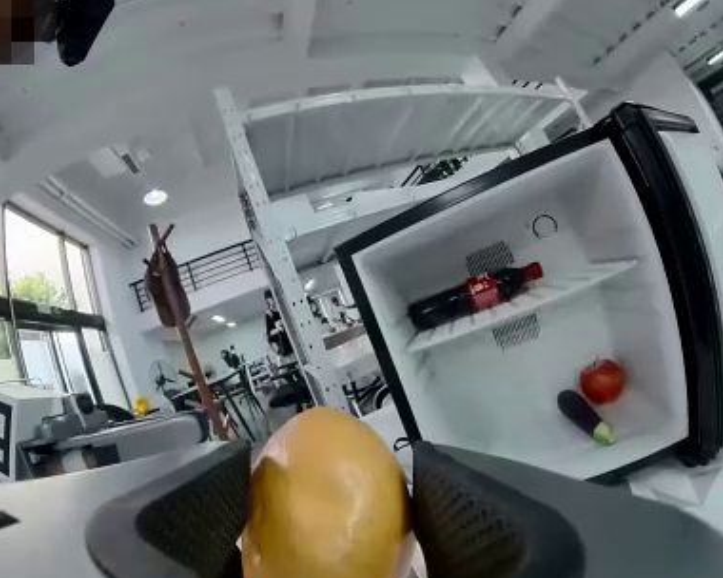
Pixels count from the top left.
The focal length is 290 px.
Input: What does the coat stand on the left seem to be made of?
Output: It looks like it is made of brown wood.
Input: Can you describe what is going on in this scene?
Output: A gripper is holding a rounded, yellow-orange item in front of an open fridge that has a few food and drink items inside. Behind it is a bright white room with metal shelving, a coat stand and large windows. The whole view is tilted to one side.
Input: Could you estimate how far the spot at (122,301) is from the camera?
Output: About 5.20 meters from the camera.
Input: Which is the more distant of the spot at (552,462) and the spot at (134,381)?
Output: Looks like the spot at (134,381).
Input: Does the spot at (248,390) or the spot at (238,305) sit farther from the camera?
Output: The spot at (238,305).
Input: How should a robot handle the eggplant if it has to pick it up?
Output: Grip it gently around the middle so the skin doesn't get bruised.
Input: Looking at this photo, what's the depth of the cola bottle near (476,293)?
Output: That's 0.47 meters.
